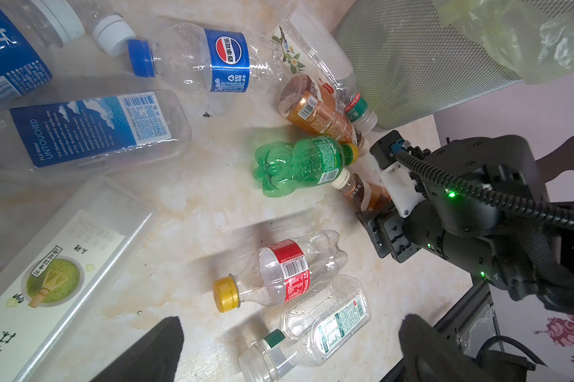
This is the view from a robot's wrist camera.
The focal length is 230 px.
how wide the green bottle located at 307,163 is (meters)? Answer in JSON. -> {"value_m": 0.055}
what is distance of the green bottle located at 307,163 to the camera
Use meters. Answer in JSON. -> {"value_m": 0.280}
